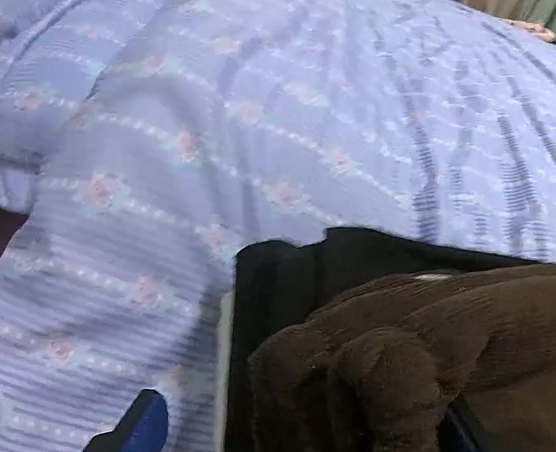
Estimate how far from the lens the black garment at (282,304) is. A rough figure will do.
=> 20 centimetres
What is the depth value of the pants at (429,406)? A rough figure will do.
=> 8 centimetres
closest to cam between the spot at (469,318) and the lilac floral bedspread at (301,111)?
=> The spot at (469,318)
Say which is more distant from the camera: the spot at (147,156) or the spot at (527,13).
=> The spot at (527,13)
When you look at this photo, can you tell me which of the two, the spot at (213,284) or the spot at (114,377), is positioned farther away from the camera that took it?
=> The spot at (213,284)
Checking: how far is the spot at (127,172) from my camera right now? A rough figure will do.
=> 24 centimetres
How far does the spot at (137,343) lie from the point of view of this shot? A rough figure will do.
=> 23 centimetres
